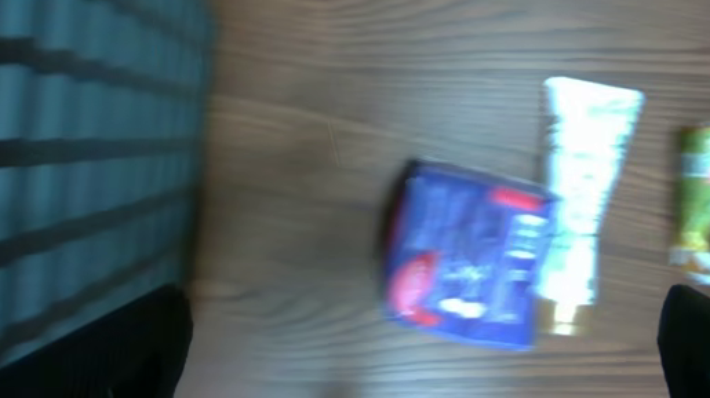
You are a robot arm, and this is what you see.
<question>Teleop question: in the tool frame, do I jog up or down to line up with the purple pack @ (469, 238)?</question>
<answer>Shift down.</answer>
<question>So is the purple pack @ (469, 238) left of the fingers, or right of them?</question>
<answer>That's right.</answer>
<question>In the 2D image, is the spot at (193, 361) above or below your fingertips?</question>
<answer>In the 2D image, the spot at (193, 361) is below the fingertips.</answer>
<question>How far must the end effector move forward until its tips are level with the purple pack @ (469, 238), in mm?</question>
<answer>About 207mm.</answer>
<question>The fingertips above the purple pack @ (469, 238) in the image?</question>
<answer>No.</answer>
